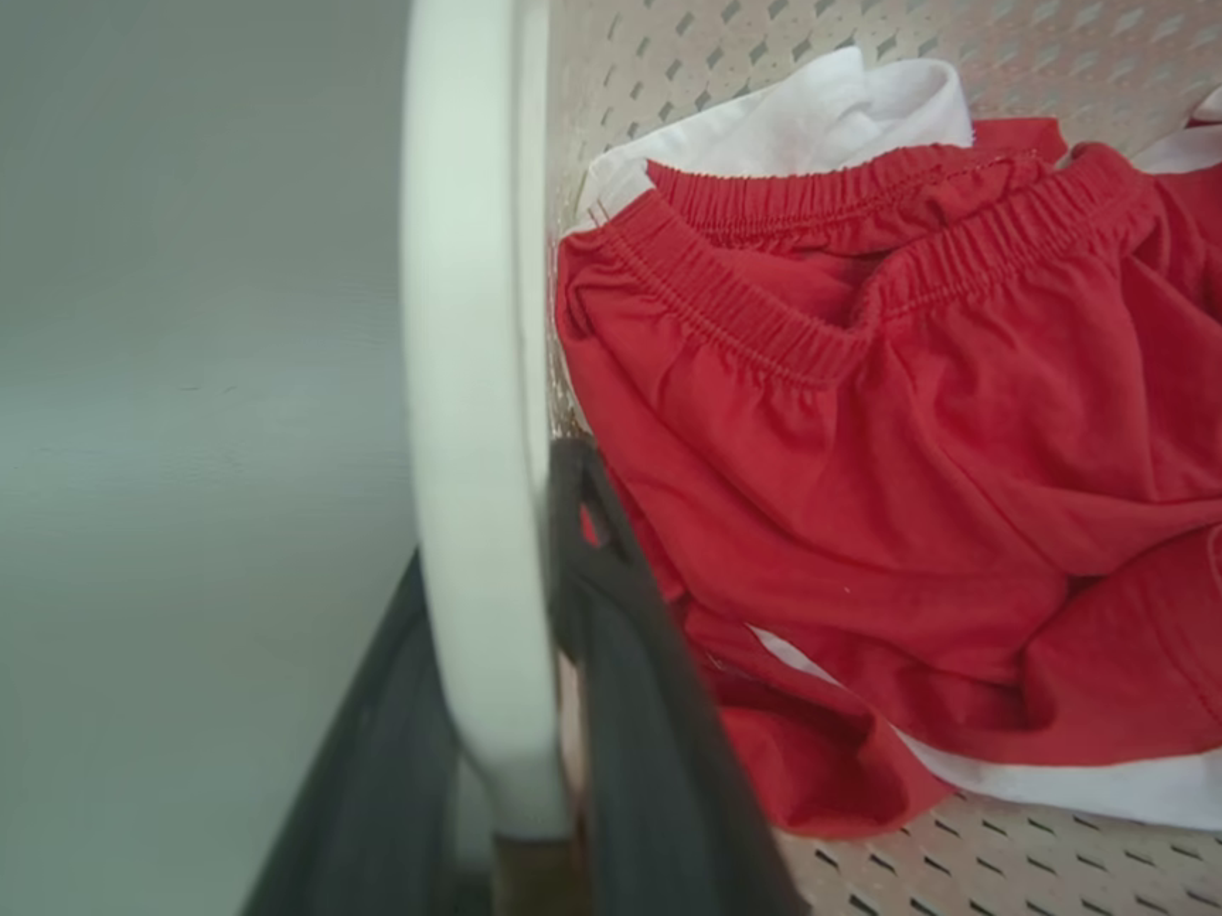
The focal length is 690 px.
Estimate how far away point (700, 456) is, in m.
0.154
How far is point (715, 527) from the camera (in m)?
0.155
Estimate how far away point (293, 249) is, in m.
0.359
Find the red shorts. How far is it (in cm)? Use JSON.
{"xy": [960, 435], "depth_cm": 14.9}
